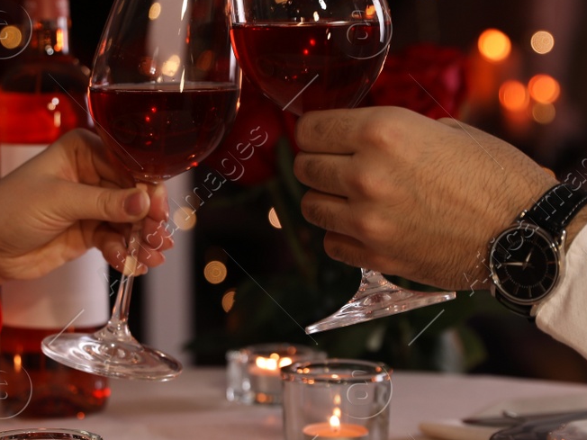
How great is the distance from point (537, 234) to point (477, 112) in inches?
111

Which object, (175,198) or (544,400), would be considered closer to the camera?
(544,400)

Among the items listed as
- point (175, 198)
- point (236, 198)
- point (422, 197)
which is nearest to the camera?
point (422, 197)

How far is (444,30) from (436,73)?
2.38m

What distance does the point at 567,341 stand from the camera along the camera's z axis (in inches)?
34.0

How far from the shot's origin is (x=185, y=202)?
10.5 feet

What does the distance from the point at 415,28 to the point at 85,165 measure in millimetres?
2649

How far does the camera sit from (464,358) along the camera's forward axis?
1.64m

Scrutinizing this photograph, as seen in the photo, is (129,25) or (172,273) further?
(172,273)

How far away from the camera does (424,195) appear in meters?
0.94

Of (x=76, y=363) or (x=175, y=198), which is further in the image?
(x=175, y=198)

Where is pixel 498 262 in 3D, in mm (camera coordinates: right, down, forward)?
(143, 30, 891)

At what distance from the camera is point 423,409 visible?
4.33 ft

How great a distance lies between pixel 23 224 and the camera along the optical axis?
116cm

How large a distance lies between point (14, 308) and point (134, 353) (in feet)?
0.84

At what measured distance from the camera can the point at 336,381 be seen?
1.04 m

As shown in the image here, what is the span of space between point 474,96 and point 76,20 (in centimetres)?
124

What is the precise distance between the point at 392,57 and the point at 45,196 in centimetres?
46

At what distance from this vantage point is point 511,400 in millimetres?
1266

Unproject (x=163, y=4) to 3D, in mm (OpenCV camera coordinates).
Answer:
(-101, -168, 961)

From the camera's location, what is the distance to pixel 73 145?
1184 mm

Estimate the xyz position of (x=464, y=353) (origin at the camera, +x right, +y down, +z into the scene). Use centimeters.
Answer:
(22, 17, 165)

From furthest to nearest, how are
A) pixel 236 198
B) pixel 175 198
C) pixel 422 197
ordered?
pixel 175 198 > pixel 236 198 > pixel 422 197
